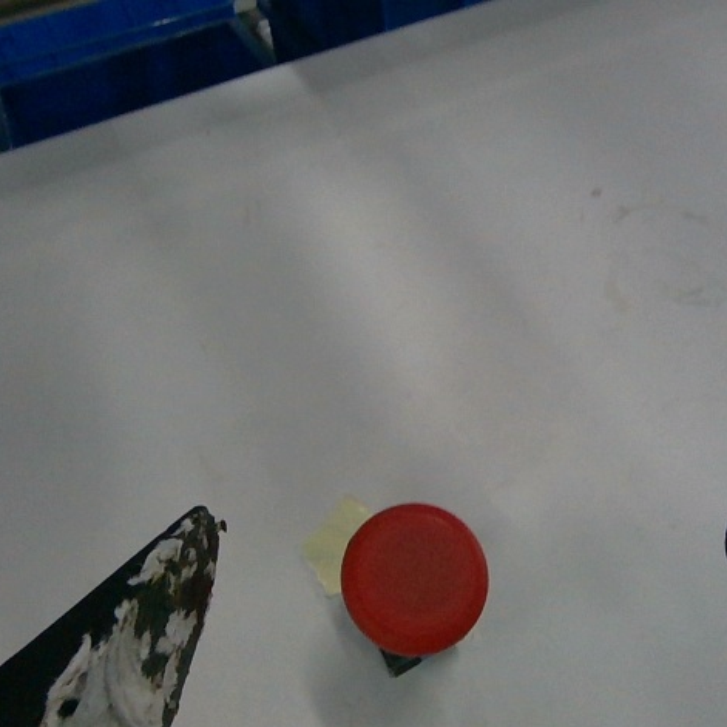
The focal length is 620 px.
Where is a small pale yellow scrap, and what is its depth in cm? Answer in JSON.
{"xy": [327, 542], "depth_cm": 23.1}
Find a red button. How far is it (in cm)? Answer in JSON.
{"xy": [412, 578], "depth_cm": 15.7}
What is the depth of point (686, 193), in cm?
32.5
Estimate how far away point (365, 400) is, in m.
0.260
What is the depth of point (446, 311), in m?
0.283
